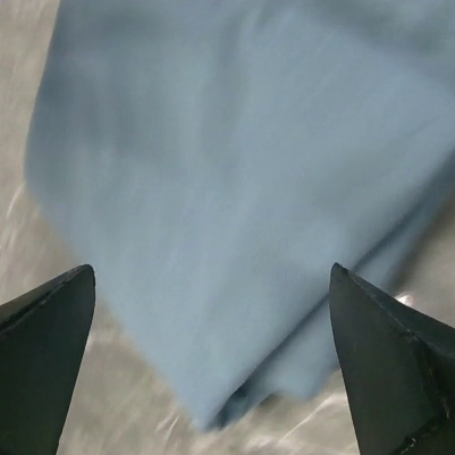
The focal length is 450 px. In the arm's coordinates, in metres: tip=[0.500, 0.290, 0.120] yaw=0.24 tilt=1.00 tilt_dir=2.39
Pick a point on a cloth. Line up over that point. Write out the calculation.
Cloth: at (258, 119)
Where the gripper would land: (345, 242)
Error right in the image ≈ -0.054 m
Error up in the image ≈ 0.065 m
Image right, in the arm's axes = (cos(yaw), sin(yaw)) = (cos(0.24), sin(0.24)) = (0.971, 0.238)
Image up, in the arm's axes = (-sin(yaw), cos(yaw)) = (-0.238, 0.971)
Move = error right × image right + error up × image up = -0.054 × (0.971, 0.238) + 0.065 × (-0.238, 0.971) = (-0.068, 0.050) m
Goal = tip + move = (0.500, 0.290) + (-0.068, 0.050) = (0.432, 0.340) m
Length of the move = √((-0.068)² + 0.050²) = 0.084 m
Lined up before the move (within 0.02 m)? 0.084 ≥ 0.02, so no
